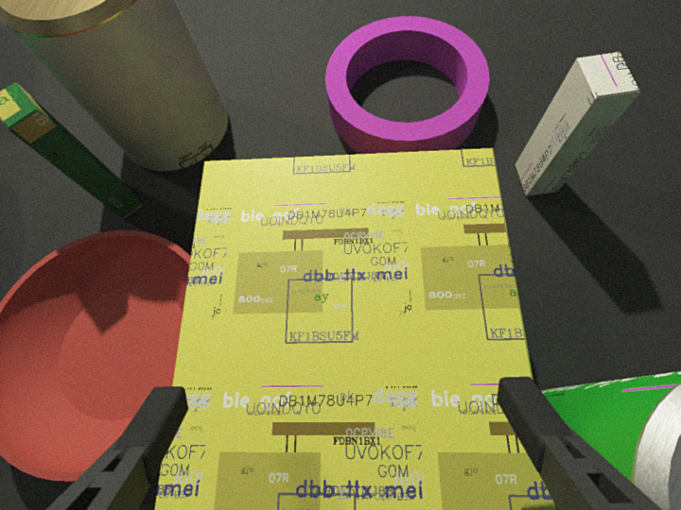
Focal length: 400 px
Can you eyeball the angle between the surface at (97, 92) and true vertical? Approximately 0 degrees.
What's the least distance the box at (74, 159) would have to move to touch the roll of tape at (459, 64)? Approximately 0.14 m.
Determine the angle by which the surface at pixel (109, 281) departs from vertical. Approximately 54 degrees.
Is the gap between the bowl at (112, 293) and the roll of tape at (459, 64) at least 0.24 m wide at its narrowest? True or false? False.
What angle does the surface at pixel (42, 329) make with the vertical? Approximately 49 degrees.
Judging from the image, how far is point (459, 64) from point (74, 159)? Approximately 0.23 m.
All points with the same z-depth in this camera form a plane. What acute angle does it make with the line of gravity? Approximately 68 degrees.
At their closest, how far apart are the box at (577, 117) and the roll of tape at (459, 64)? Approximately 0.03 m.
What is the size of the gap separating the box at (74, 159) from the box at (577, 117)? Approximately 0.24 m.
